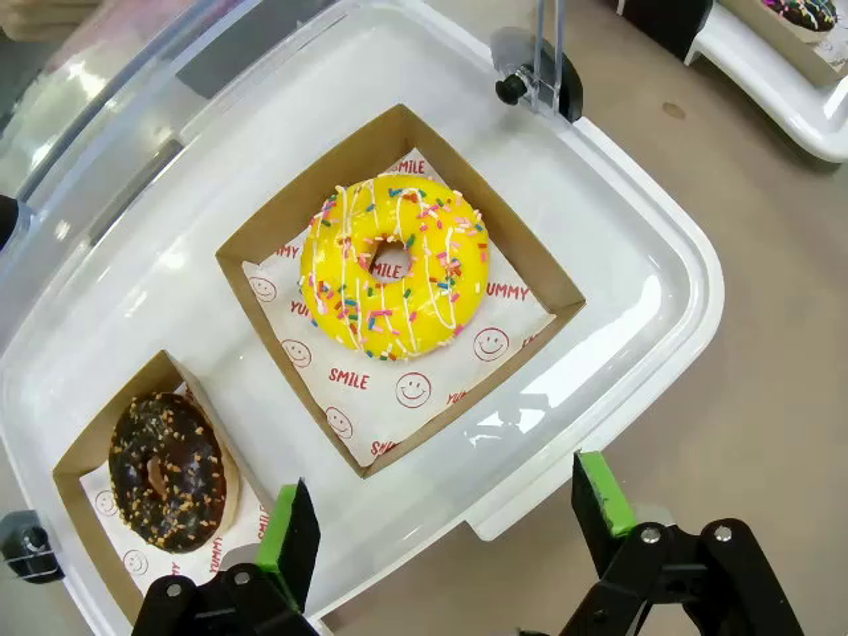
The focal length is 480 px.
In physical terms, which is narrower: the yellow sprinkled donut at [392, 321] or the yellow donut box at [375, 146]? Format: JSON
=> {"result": "yellow sprinkled donut"}
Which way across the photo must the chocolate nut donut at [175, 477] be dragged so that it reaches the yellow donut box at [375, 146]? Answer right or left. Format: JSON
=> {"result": "right"}
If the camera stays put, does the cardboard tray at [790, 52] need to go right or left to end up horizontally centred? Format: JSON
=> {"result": "left"}
